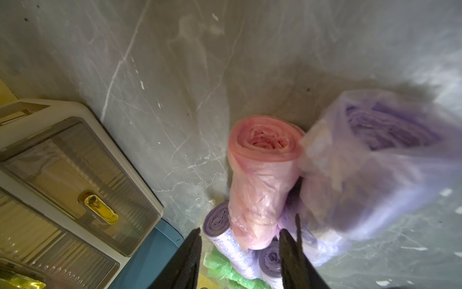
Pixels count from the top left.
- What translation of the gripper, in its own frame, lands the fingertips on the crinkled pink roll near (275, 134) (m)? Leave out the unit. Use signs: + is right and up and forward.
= +0.018, +0.058, +0.008
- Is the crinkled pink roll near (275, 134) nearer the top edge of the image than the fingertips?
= yes
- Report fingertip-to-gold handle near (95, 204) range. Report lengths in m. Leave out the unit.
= 0.192
